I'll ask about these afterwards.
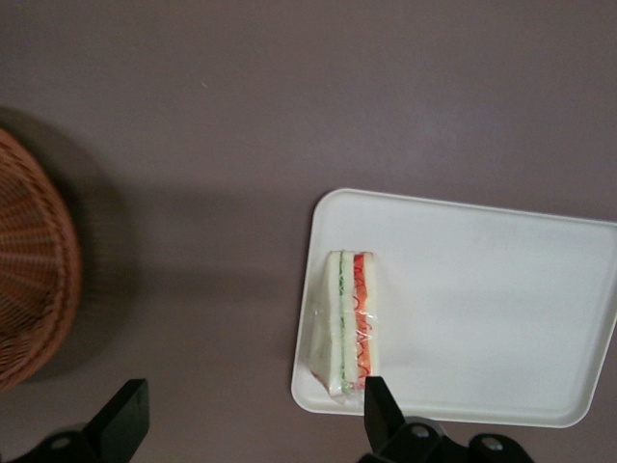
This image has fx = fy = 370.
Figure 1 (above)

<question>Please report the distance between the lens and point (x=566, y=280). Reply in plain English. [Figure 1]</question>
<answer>About 0.440 m from the camera.</answer>
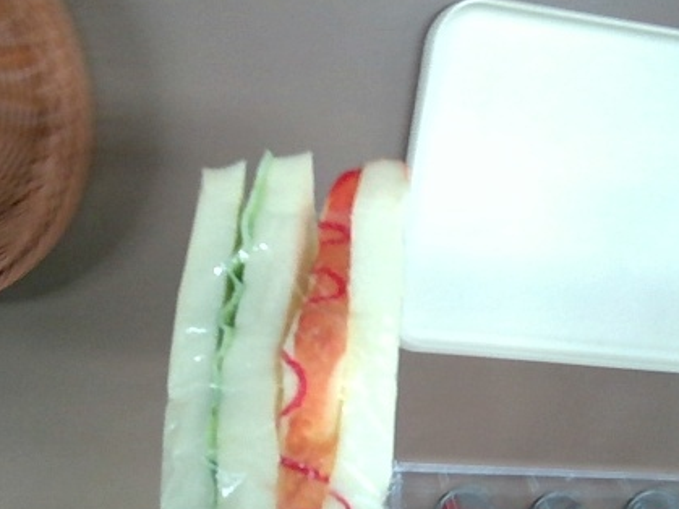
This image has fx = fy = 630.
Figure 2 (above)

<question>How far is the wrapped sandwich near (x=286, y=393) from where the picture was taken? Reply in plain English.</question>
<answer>I'd estimate 0.113 m.</answer>
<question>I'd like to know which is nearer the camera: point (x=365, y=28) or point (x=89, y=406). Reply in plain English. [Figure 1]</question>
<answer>It's point (x=365, y=28).</answer>
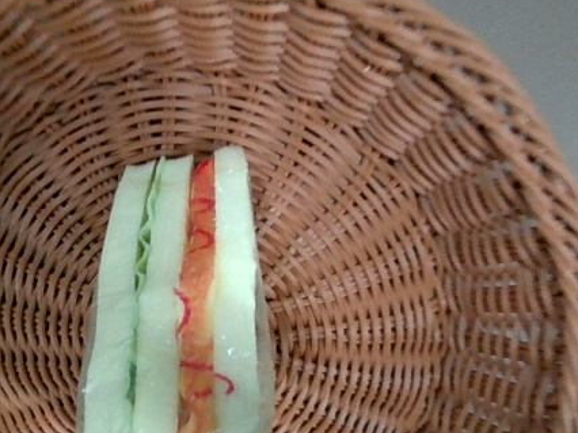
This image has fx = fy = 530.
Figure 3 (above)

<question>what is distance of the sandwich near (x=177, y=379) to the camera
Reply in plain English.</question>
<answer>The depth is 0.138 m.</answer>
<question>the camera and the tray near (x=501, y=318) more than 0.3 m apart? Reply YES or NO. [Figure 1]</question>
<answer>YES</answer>
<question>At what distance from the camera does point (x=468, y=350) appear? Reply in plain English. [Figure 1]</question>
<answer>Somewhere near 0.449 m.</answer>
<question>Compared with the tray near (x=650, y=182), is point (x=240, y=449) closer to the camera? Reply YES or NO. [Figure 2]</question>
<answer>YES</answer>
